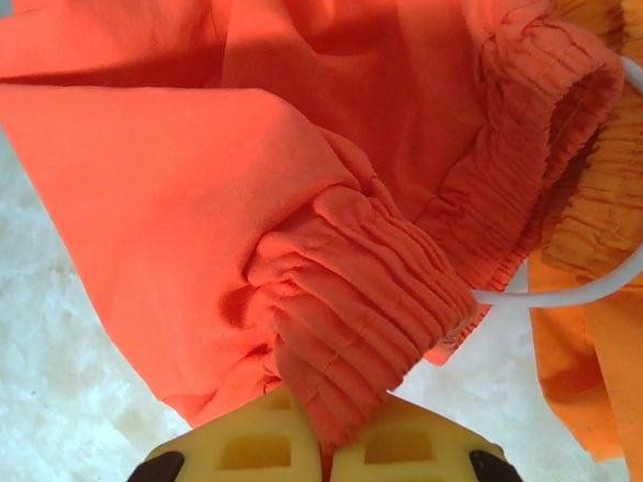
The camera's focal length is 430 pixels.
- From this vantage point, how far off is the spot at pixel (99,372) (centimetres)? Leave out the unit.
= 31.2
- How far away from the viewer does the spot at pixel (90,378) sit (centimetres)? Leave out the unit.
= 31.5
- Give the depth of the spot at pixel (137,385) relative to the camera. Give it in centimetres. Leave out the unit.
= 29.7
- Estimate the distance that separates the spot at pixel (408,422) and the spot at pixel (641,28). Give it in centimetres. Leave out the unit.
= 15.0
